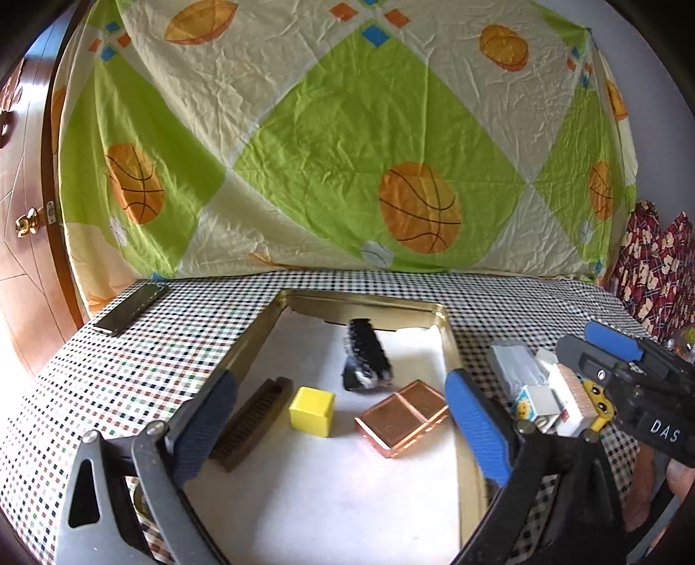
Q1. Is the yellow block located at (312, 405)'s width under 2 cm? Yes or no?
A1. No

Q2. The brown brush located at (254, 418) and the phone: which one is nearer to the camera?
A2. The brown brush

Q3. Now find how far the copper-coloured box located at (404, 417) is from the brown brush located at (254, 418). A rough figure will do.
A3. Approximately 12 cm

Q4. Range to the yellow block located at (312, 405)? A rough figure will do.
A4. Approximately 19 cm

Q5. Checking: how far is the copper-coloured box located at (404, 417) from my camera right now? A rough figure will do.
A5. Approximately 19 cm

